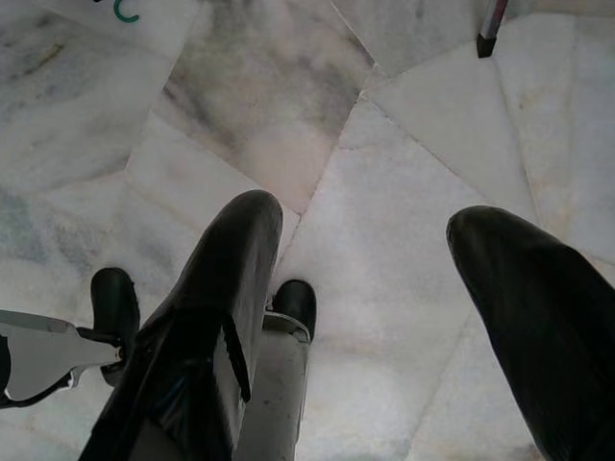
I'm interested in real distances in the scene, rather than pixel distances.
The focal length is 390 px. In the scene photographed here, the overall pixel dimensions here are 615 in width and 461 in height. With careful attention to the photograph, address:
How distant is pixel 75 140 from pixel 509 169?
2.404 ft

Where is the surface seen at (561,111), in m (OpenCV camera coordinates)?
(0.426, -0.195, 0.645)

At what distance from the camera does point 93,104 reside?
0.659m

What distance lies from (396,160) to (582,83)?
34.2 centimetres

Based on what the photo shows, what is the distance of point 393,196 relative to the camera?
639mm

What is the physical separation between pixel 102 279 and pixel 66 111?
0.972ft

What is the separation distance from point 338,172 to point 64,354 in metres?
0.449

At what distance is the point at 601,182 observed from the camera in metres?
0.640

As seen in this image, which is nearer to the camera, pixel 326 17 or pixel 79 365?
pixel 79 365

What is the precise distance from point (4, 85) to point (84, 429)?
59.8 centimetres

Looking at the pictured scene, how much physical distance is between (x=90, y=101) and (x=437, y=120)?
23.18 inches

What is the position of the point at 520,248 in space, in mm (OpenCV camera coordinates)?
(41, 4, 74)

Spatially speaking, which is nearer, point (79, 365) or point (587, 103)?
point (79, 365)

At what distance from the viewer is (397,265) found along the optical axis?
0.636 meters

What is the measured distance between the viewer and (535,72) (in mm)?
647

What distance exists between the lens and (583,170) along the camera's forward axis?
641mm

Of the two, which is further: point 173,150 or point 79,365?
point 173,150

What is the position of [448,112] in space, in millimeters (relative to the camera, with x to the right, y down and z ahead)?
(235, -192, 644)

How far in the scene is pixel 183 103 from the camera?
0.655 meters

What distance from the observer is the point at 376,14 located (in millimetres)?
653

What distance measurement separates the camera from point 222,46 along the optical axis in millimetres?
658
